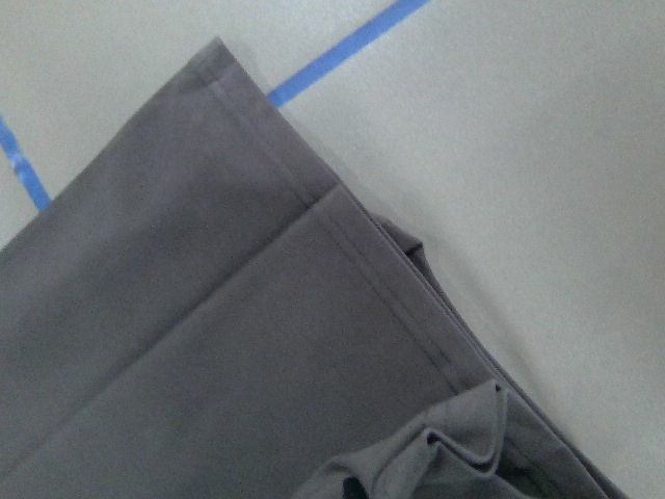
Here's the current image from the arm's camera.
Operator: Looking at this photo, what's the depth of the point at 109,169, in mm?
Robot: 269mm
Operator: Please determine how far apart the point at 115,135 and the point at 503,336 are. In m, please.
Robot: 0.231m
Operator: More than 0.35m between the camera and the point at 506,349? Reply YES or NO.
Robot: NO
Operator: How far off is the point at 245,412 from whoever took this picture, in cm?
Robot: 25.2cm
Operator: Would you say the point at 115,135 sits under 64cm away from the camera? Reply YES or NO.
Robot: YES
